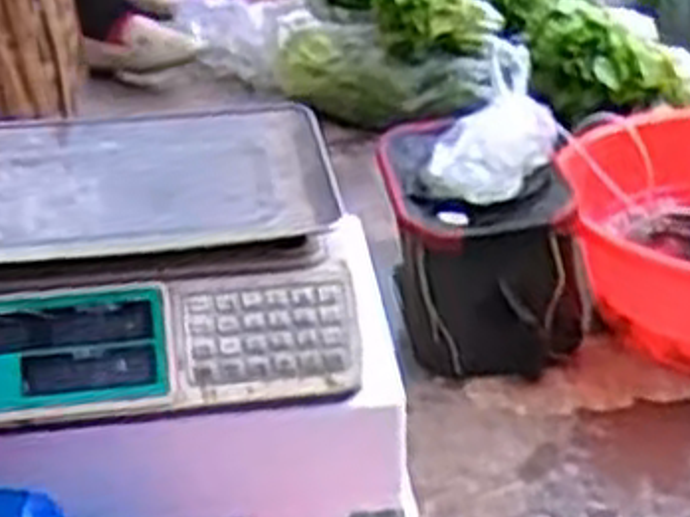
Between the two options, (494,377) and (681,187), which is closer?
(494,377)

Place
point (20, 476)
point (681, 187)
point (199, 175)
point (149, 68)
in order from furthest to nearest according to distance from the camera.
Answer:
point (149, 68), point (681, 187), point (199, 175), point (20, 476)

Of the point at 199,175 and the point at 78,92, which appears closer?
the point at 199,175

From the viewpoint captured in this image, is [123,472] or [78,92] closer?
[123,472]

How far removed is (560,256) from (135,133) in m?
0.493

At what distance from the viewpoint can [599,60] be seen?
1.852m

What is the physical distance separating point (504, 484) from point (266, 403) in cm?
41.0

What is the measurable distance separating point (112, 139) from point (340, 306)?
0.949 feet

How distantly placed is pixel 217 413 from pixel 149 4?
64.16 inches

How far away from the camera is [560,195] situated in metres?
1.429

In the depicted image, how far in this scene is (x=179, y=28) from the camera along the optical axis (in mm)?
2205

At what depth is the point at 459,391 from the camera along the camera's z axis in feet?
4.735

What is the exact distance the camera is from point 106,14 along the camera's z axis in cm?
249.5

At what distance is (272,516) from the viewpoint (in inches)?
40.33

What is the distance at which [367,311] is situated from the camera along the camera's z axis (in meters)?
1.005

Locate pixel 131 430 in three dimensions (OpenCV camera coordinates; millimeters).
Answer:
(-153, 124, 977)

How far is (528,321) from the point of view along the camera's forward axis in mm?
1445

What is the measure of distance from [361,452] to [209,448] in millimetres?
114

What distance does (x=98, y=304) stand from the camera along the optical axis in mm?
988

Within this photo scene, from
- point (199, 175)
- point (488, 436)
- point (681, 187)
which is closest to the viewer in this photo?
point (199, 175)

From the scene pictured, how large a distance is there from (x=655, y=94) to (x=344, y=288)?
97.0 centimetres

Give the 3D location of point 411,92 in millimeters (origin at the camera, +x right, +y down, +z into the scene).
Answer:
(97, -243, 1950)

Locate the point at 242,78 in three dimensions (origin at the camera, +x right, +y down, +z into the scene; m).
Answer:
(-0.164, -0.291, 2.171)
